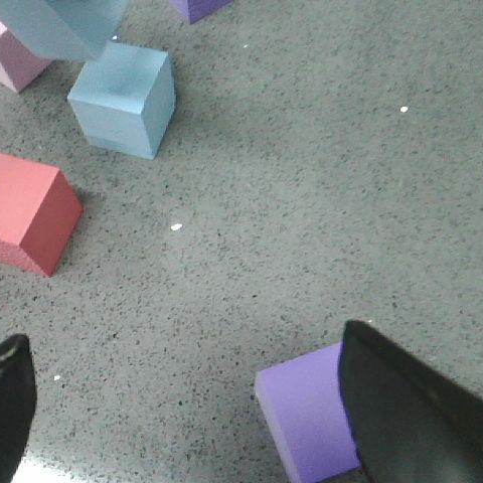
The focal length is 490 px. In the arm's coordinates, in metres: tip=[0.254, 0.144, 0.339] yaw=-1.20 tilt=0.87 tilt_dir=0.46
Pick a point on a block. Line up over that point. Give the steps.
Block: pixel (16, 210)
Where the gripper would land: (234, 454)
Gap right in the image ~ -0.134 m
Gap up in the image ~ 0.147 m
Image right, in the arm's axes = (cos(yaw), sin(yaw)) = (cos(-1.20), sin(-1.20)) = (0.362, -0.932)
Image up, in the arm's axes = (-sin(yaw), cos(yaw)) = (0.932, 0.362)
Move = gap right * image right + gap up * image up = -0.134 * (0.362, -0.932) + 0.147 * (0.932, 0.362) = (0.088, 0.178) m
Goal = tip + move = (0.254, 0.144) + (0.088, 0.178) = (0.342, 0.322) m
Distance to move = sqrt(0.088**2 + 0.178**2) = 0.199 m
Already lined up (within 0.02 m)? 0.199 >= 0.02, so no
